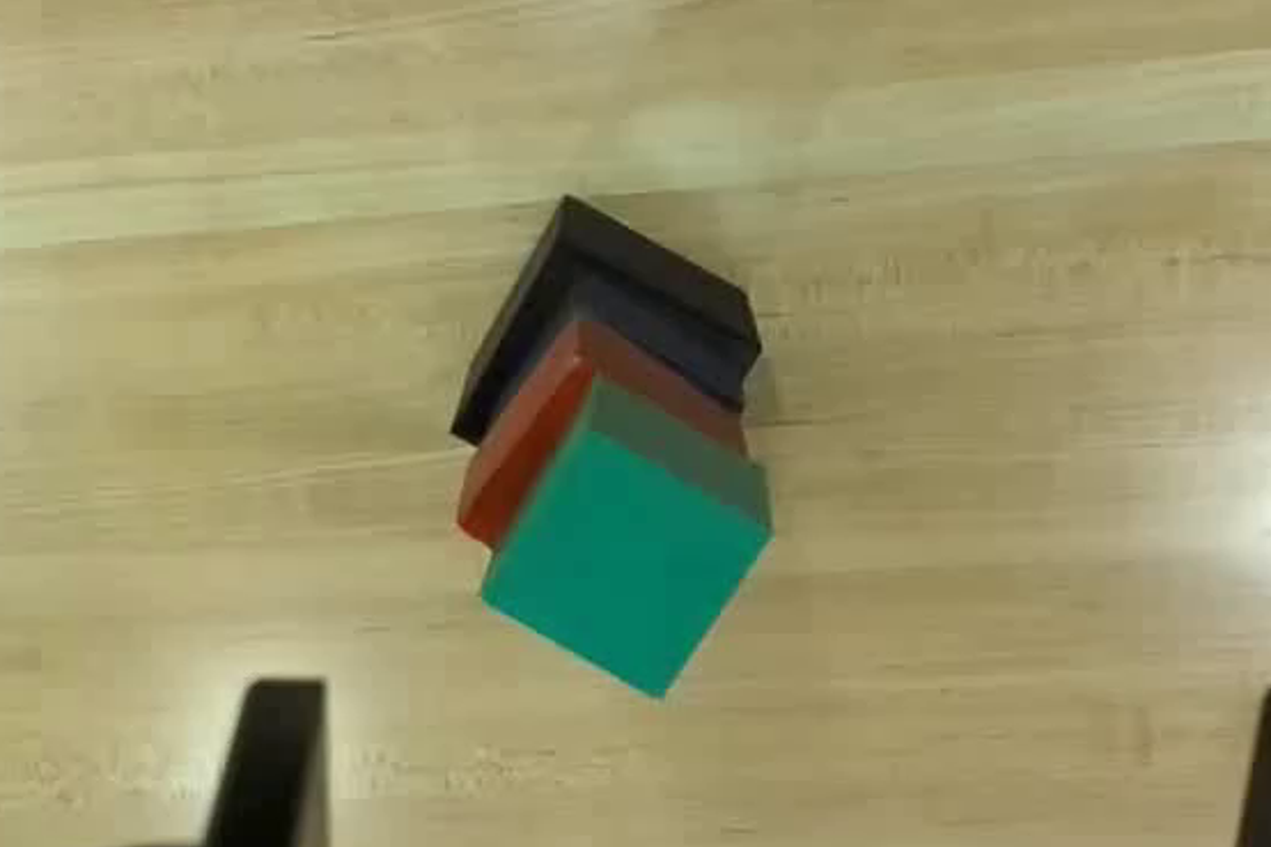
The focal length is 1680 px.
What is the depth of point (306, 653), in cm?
59.5
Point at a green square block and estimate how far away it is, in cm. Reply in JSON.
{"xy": [638, 533], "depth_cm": 38.0}
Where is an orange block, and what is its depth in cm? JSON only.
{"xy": [588, 356], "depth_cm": 39.8}
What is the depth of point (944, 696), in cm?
57.5
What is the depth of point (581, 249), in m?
0.468
